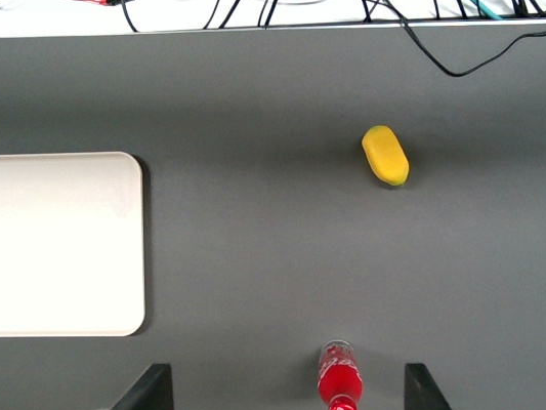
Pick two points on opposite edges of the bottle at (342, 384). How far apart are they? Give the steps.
Physical size ≈ 4.8 cm
Edges: (318, 384), (362, 384)
Size in pixels = 362 − 318 = 44 px
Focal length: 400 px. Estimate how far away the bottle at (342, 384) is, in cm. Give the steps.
Depth = focal length × physical size ÷ size in pixels = 400 × 4.8 ÷ 44 = 43.6 cm
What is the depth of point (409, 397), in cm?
12.9
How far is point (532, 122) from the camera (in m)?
0.556
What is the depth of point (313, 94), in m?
0.564
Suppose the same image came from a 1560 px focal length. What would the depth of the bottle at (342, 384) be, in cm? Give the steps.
Depth = focal length × physical size ÷ size in pixels = 1560 × 4.8 ÷ 44 = 170.2 cm
